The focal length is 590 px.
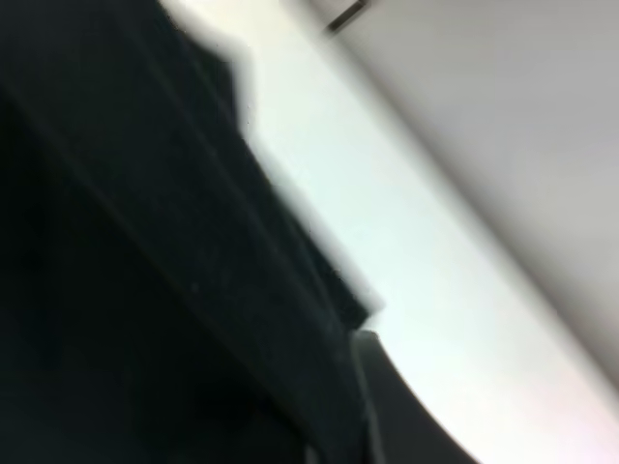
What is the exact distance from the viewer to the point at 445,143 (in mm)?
351

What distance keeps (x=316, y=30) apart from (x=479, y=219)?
0.161 meters

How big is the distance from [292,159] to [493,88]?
0.109m

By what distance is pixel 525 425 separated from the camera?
0.360ft

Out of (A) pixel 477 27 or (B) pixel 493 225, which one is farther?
(B) pixel 493 225

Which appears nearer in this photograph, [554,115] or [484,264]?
[554,115]

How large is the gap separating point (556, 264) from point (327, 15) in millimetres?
210

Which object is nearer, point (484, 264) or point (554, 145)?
point (554, 145)

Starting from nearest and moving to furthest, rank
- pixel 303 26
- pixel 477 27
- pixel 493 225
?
1. pixel 477 27
2. pixel 303 26
3. pixel 493 225

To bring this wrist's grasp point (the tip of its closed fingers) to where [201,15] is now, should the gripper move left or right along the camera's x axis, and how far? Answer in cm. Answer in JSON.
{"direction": "left", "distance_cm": 5.8}

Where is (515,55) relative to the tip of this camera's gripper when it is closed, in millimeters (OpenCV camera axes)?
(96, -115, 167)

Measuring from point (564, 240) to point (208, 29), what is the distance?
0.238 meters

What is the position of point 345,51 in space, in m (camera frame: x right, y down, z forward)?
(0.019, -0.103, 0.338)

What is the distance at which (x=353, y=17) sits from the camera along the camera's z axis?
325mm

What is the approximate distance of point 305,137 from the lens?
0.321 metres

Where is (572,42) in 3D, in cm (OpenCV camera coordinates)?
(11.8, -8.6, 26.9)

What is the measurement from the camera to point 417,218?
35.3 cm

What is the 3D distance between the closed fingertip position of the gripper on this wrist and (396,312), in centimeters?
22.1

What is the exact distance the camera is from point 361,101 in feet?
1.166

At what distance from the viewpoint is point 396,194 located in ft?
1.140

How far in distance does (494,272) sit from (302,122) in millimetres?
162

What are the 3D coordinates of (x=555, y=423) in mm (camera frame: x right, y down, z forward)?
(40, 32, 98)

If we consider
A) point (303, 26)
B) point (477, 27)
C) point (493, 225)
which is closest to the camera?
point (477, 27)

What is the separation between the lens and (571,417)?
0.307 ft

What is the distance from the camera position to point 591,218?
0.335 metres

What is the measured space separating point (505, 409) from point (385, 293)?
0.376 feet

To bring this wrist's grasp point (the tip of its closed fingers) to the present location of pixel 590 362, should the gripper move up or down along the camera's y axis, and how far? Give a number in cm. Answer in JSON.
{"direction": "down", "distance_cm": 6.2}
